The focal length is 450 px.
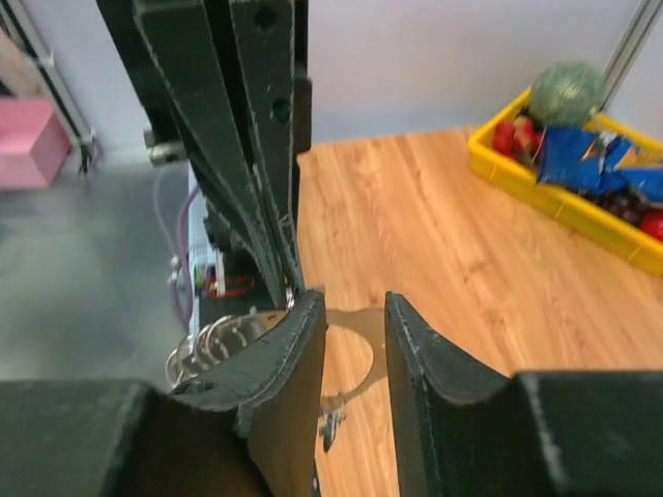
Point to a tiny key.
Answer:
(333, 425)

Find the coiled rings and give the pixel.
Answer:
(211, 343)

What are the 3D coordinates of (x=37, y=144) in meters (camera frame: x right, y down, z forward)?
(-0.454, -0.162, 0.710)

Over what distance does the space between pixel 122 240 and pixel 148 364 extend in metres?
0.214

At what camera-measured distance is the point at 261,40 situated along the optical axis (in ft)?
0.494

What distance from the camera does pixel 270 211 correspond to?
0.584 ft

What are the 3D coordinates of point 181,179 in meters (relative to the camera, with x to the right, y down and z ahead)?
(-0.249, -0.116, 0.759)

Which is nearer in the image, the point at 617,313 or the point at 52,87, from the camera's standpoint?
the point at 617,313

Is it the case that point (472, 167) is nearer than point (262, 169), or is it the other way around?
point (262, 169)

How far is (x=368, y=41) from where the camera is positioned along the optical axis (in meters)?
0.740

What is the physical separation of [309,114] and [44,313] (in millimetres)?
557

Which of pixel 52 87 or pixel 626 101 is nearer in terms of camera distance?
pixel 52 87

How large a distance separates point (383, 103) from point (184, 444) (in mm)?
860

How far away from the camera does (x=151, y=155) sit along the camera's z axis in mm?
212

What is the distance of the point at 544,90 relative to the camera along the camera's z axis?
722 mm

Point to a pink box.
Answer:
(5, 140)

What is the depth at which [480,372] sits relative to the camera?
76 mm

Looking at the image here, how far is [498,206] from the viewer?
72.7cm

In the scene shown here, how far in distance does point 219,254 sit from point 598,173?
1.885 ft

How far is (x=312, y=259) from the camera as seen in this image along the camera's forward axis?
0.661 metres
